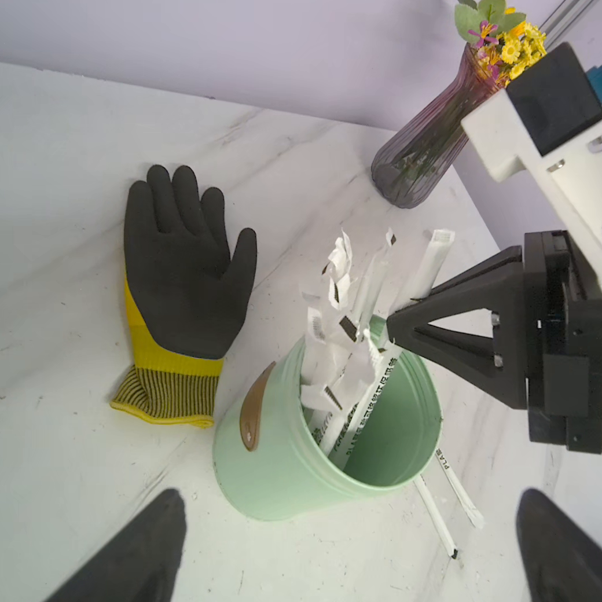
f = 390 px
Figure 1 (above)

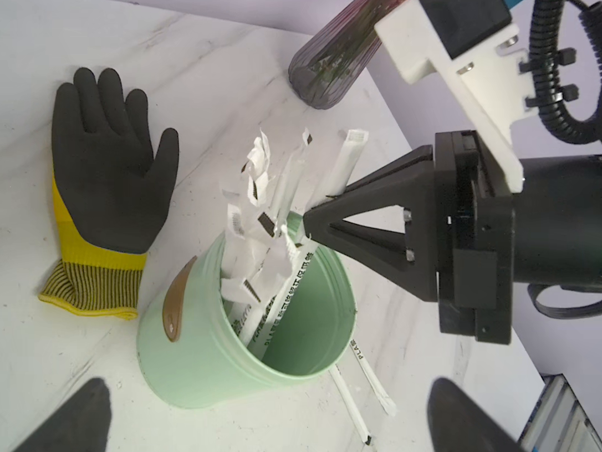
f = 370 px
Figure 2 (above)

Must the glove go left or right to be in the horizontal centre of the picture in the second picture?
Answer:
right
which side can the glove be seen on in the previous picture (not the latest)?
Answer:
left
